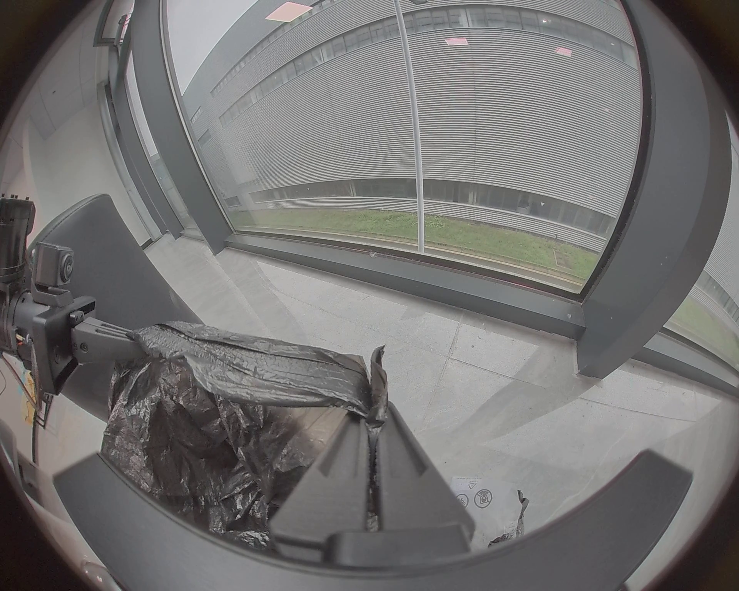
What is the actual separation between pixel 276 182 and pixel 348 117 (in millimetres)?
345

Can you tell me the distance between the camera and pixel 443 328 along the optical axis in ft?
1.29

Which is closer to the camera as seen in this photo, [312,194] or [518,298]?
[518,298]

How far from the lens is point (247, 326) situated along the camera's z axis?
489mm

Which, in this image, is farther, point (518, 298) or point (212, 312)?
point (212, 312)

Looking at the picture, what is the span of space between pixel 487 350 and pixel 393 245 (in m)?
0.33

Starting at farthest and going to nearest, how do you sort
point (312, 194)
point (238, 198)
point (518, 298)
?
point (238, 198) > point (312, 194) > point (518, 298)

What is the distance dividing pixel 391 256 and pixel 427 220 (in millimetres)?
141

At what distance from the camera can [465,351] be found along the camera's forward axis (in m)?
0.35

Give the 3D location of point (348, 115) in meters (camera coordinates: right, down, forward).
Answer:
(-0.041, -0.371, 0.323)

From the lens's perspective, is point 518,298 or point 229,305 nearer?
point 518,298

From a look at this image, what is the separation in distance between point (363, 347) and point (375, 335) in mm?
37

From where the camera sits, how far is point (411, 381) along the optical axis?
0.33 meters

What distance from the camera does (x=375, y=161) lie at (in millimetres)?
374

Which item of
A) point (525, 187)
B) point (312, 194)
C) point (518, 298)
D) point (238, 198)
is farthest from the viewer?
point (238, 198)

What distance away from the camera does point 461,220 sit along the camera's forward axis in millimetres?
370

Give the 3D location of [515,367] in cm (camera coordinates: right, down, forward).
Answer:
(26.6, 12.9, 30.1)

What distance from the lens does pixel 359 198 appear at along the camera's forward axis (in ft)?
1.51

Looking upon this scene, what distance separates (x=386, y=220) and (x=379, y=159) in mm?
142

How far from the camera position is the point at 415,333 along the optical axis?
1.298 ft

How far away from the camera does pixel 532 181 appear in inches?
9.81

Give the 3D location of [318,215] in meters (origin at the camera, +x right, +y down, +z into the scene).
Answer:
(-0.153, -0.245, 0.571)

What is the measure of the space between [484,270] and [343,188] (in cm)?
39.0
